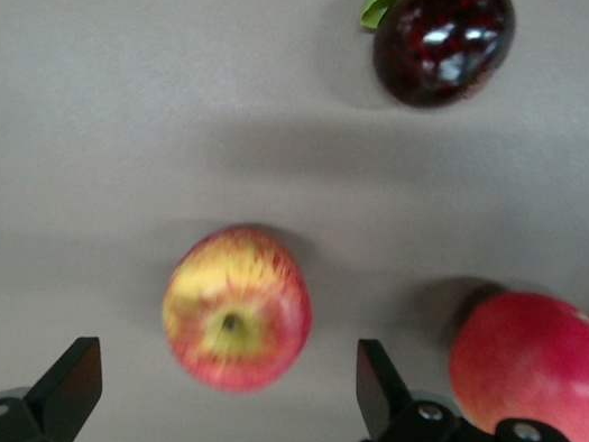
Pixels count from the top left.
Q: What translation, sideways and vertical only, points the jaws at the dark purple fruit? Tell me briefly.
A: 3.5 inches right and 5.1 inches up should do it.
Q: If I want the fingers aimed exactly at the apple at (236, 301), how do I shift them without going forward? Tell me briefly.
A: Approximately 0.1 inches right and 0.5 inches up.
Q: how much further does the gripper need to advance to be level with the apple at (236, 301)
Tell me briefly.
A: 1.2 inches more.
